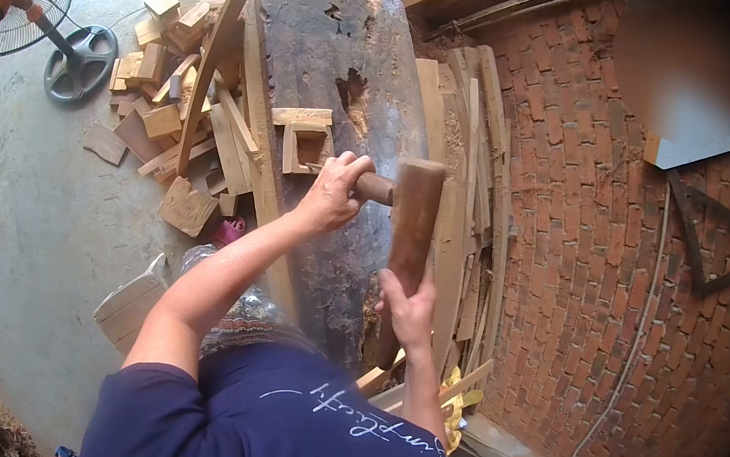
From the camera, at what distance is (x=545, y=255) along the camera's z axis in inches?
52.33

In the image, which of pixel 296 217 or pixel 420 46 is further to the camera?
pixel 420 46

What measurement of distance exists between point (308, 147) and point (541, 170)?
1.257 m

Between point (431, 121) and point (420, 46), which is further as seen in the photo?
point (420, 46)

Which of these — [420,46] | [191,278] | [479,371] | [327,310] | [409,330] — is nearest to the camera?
[191,278]

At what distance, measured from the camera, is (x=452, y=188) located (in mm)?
1069

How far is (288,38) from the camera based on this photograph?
0.517 m

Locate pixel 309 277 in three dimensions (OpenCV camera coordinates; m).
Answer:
(-0.118, 0.104, 0.616)

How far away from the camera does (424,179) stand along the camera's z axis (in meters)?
0.303

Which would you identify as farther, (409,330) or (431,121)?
(431,121)

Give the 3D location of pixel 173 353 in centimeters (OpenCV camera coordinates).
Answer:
(-16.2, 10.7, 19.6)

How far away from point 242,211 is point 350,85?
2.398 feet

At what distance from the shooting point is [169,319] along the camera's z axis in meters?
0.232

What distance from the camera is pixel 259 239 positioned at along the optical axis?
32.7cm

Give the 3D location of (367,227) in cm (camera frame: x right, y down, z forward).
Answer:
(0.7, -0.1, 67.0)

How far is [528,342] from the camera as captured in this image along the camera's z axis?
1.474 metres

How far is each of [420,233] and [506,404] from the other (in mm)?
2022

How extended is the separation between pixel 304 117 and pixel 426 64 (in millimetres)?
681

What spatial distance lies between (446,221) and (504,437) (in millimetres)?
1764

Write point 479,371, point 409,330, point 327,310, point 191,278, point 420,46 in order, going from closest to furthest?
point 191,278
point 409,330
point 327,310
point 479,371
point 420,46

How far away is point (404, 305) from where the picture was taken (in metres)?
0.353

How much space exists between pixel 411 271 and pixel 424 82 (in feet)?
2.857

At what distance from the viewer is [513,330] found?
157.7 cm
